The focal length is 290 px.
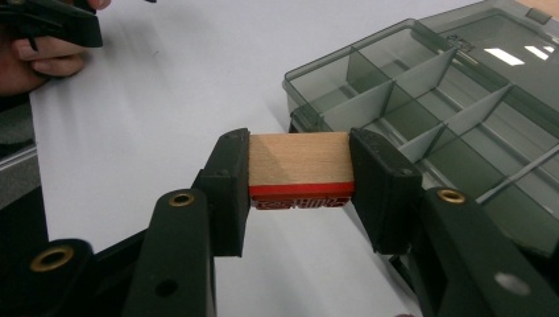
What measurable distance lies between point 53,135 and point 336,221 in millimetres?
259

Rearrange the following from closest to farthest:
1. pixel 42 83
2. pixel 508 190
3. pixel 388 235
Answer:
pixel 388 235
pixel 508 190
pixel 42 83

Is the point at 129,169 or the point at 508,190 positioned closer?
the point at 508,190

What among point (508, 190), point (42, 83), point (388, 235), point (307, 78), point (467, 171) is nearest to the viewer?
point (388, 235)

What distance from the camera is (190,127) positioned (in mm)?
250

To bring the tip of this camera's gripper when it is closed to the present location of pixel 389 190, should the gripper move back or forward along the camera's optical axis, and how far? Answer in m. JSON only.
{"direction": "back", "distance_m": 0.041}

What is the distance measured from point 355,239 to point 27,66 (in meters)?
0.332

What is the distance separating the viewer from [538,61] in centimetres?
26.4

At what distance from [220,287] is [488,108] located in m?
0.226

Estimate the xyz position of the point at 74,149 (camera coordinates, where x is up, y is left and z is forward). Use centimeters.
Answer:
(0.7, 17.7, 24.7)

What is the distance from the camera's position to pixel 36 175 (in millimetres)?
1043

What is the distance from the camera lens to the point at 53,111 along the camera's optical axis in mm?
272

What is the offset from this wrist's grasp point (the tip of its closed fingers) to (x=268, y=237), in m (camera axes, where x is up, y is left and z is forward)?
(-0.047, 0.016, 0.082)

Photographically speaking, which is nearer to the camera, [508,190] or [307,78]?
[508,190]

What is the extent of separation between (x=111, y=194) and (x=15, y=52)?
164 millimetres

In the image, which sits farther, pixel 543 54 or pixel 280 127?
pixel 543 54

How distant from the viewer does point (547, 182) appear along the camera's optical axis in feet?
0.655

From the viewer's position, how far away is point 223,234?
75mm

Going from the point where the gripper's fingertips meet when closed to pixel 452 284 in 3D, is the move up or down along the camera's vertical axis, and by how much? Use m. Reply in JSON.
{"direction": "down", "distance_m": 0.017}

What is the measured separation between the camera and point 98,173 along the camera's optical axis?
232 millimetres

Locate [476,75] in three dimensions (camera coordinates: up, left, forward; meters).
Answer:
(0.063, -0.150, 0.217)

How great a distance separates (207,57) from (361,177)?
0.260m

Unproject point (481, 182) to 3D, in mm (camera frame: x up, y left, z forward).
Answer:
(-15, -126, 177)

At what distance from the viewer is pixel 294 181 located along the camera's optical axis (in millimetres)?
93

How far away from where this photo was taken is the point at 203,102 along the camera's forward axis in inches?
10.45

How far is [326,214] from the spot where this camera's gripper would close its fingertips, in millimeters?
96

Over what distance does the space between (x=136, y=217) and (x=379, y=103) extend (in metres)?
0.201
